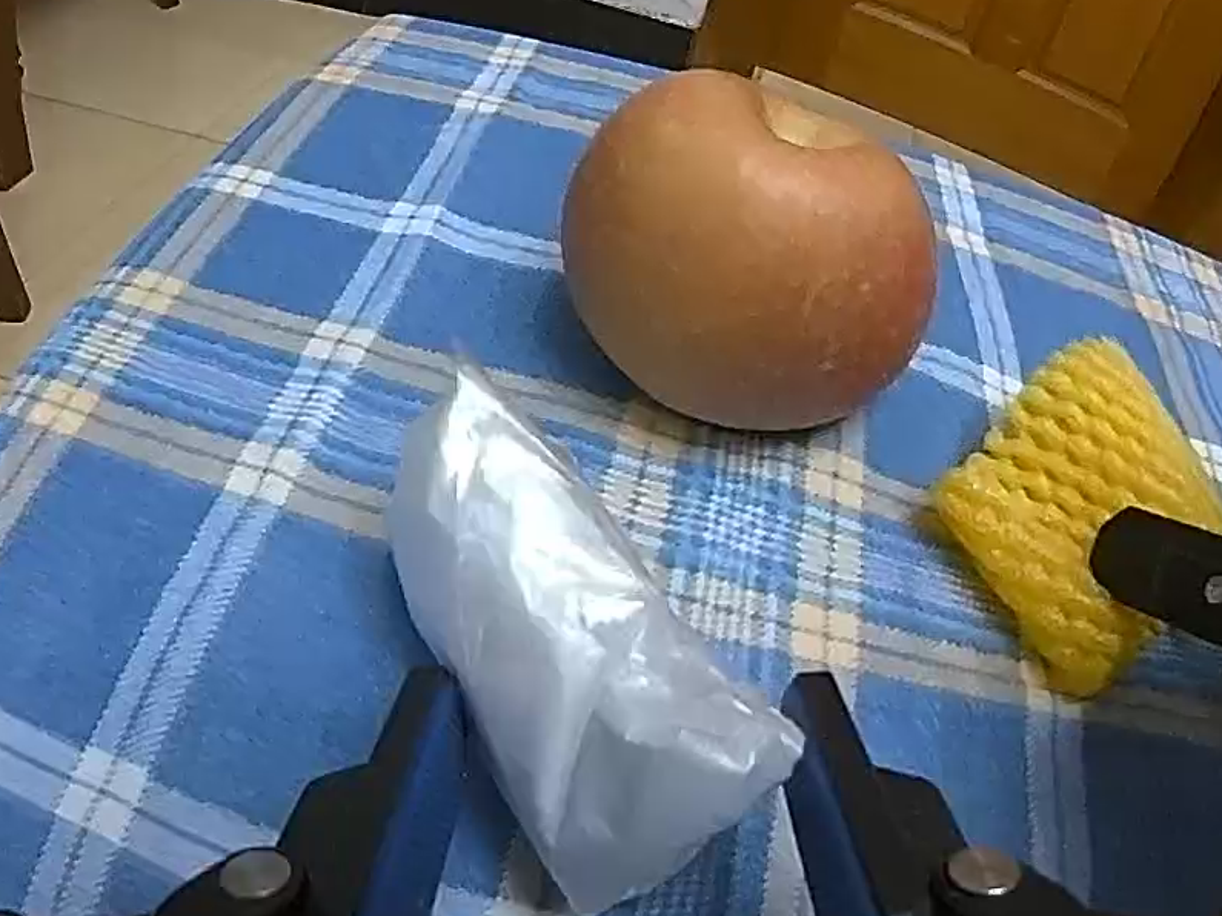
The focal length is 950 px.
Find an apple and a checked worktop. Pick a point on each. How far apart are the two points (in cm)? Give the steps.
Apple: pixel (747, 249), depth ≈ 15.6 cm
Checked worktop: pixel (152, 574), depth ≈ 14.5 cm
Gap in the image plane ≈ 11.5 cm
Depth gap = 15.6 − 14.5 = 1.1 cm
Straight-line distance = √(gap in the image plane² + depth gap²) = √(11.5² + 1.1²) = 11.6 cm
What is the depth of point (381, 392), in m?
0.182
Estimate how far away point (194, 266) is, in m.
0.197
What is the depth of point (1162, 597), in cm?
14.6
